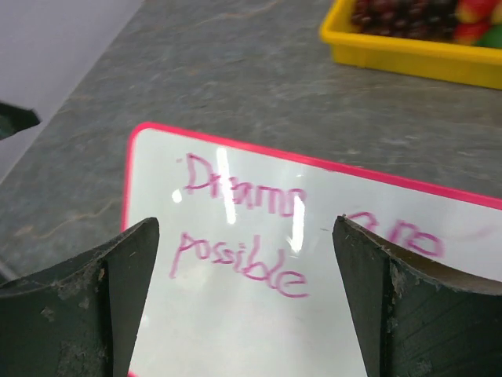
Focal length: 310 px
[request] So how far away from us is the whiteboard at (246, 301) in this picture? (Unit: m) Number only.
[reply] 0.250
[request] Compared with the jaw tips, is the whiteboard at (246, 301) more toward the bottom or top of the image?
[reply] bottom
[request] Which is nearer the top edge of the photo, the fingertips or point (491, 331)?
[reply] the fingertips
